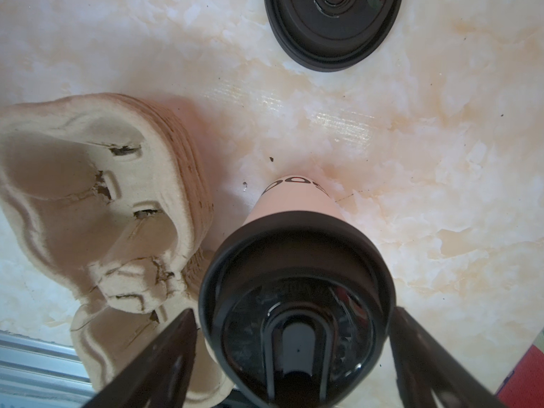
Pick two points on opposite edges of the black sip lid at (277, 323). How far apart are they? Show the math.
Physical size ≈ 7.8 cm
Endpoints: (224, 370), (371, 243)
Size in pixels = sqrt((371 - 224)^2 + (370 - 243)^2) = 194 px
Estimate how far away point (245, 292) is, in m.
0.09
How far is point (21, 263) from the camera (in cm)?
22.8
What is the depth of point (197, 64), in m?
0.18
